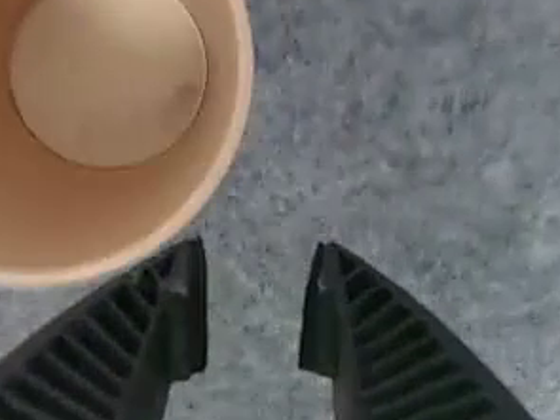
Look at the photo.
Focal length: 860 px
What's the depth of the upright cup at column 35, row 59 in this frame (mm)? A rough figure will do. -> 221 millimeters
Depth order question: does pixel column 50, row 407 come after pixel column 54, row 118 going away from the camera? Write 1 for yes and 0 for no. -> 0
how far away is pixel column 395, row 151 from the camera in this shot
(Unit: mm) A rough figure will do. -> 233 millimeters
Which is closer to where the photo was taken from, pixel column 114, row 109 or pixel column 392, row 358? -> pixel column 392, row 358
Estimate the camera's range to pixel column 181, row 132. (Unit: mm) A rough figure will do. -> 226 millimeters
